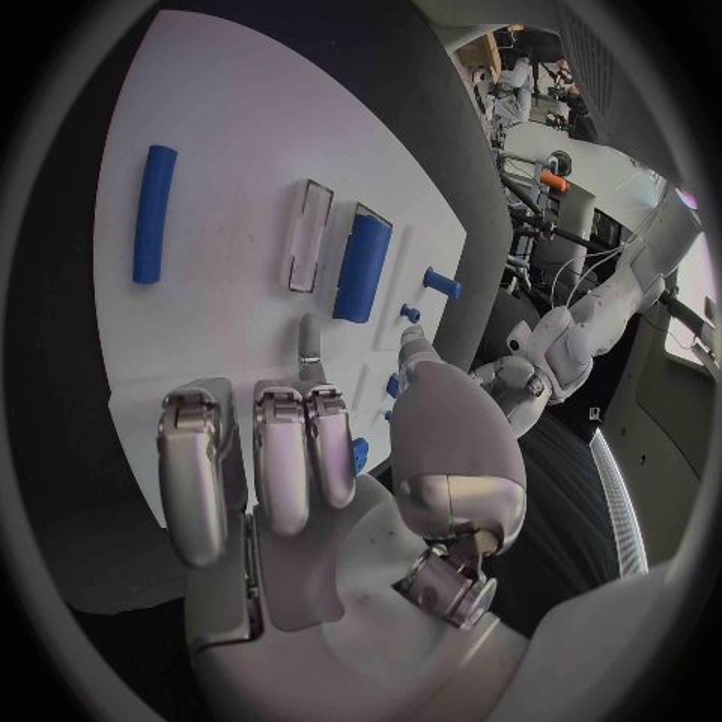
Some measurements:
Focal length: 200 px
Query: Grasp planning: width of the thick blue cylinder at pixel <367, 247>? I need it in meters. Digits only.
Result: 0.025
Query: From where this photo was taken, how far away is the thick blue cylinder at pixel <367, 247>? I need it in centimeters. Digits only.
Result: 12.3
